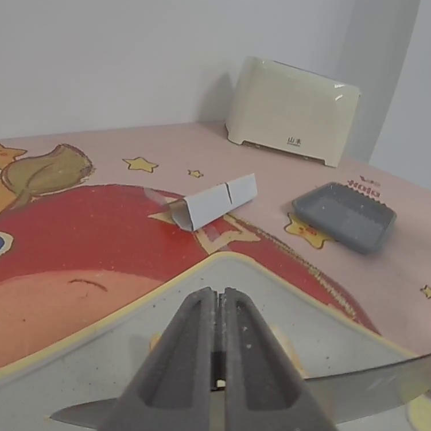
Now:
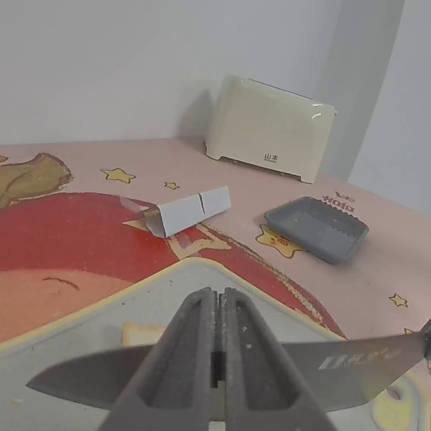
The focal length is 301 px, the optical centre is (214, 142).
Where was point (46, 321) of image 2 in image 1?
[74, 327]
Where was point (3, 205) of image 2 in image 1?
[24, 202]
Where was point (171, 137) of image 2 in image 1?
[191, 122]
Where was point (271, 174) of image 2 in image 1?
[295, 158]
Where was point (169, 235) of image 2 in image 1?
[197, 228]
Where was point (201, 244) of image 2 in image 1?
[229, 237]
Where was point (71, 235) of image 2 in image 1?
[96, 231]
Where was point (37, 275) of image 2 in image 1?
[62, 277]
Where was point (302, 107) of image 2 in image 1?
[326, 89]
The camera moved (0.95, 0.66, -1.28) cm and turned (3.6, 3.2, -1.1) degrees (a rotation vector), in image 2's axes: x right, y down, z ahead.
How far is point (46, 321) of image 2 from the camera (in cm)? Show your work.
Same point in image 1: (74, 327)
Lens distortion: too large to triangulate
Depth ~ 13.6 cm
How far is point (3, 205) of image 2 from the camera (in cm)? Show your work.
Same point in image 1: (24, 202)
Lens distortion: too large to triangulate
Depth ~ 22.0 cm
